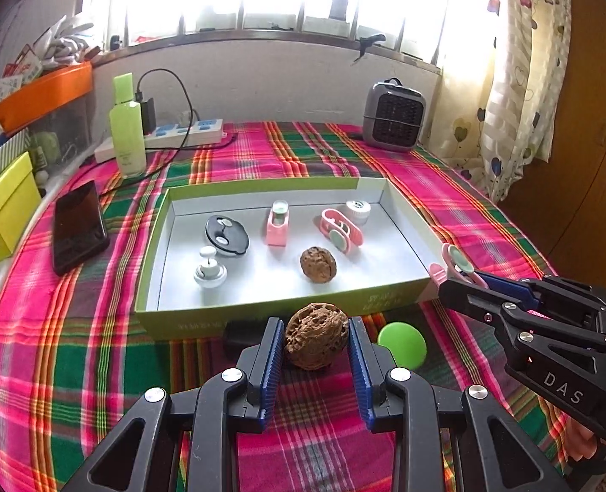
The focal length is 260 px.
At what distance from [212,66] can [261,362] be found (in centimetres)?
63.2

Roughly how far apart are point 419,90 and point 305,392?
80.8 cm

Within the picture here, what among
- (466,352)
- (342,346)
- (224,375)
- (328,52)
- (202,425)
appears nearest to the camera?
(202,425)

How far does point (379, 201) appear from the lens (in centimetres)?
30.2

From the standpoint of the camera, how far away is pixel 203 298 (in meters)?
0.184

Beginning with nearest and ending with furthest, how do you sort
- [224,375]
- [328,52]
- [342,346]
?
1. [224,375]
2. [342,346]
3. [328,52]

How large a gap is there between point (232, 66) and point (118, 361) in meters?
0.610

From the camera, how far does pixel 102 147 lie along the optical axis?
0.356m

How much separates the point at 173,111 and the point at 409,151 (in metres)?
0.545

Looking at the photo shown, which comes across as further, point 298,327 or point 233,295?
point 233,295

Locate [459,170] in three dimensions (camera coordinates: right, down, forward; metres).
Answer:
(0.475, -0.239, 0.671)

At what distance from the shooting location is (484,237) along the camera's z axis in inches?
11.25

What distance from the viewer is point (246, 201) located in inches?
10.33

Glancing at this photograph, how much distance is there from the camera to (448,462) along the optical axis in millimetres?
102

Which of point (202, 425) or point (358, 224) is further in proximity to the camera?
point (358, 224)

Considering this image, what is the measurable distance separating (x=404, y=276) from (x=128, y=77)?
413 mm

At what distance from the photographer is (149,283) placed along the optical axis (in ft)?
0.532

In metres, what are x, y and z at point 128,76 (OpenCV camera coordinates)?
(-0.234, -0.229, 0.232)

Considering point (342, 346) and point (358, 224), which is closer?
point (342, 346)

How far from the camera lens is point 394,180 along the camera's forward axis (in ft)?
1.196

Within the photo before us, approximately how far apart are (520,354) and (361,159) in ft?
1.302

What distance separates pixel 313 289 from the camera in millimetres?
202

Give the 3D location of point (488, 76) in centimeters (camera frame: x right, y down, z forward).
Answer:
(49.8, -47.8, 46.4)
